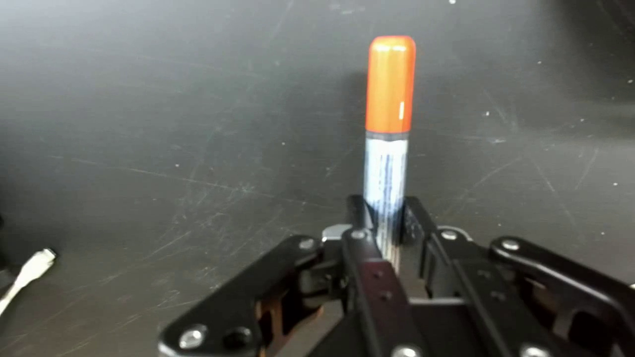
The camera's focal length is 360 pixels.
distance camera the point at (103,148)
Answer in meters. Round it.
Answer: Roughly 0.21 m from the viewpoint.
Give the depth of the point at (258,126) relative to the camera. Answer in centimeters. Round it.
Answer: I'd estimate 20 cm.
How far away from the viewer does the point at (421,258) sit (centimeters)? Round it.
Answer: It's 14 cm away.
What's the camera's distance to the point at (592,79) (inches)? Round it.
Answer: The depth is 7 in.
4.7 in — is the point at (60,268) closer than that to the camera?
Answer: No.
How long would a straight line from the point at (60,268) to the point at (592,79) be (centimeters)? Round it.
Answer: Just about 34 cm.
